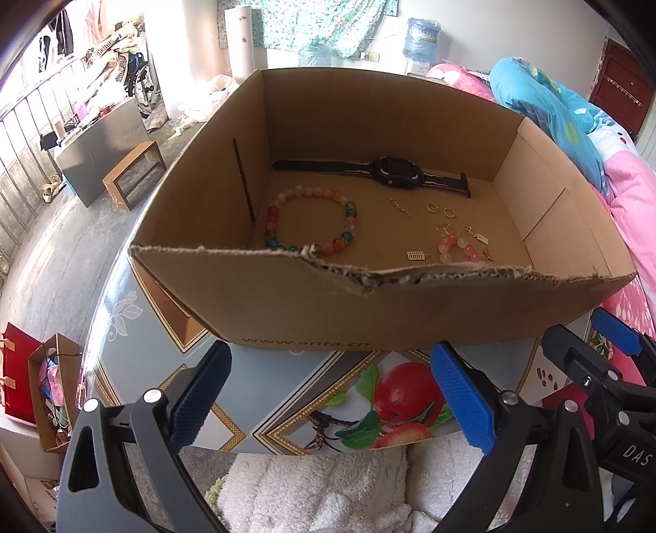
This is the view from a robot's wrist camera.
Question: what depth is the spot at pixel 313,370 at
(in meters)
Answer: 0.16 meters.

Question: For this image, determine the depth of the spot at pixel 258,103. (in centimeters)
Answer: 18 centimeters.

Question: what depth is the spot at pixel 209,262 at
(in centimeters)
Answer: 7 centimeters.

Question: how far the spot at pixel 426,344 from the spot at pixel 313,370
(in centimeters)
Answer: 8 centimeters.

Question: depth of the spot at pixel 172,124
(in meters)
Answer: 1.30 meters.

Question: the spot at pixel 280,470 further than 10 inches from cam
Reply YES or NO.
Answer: NO.

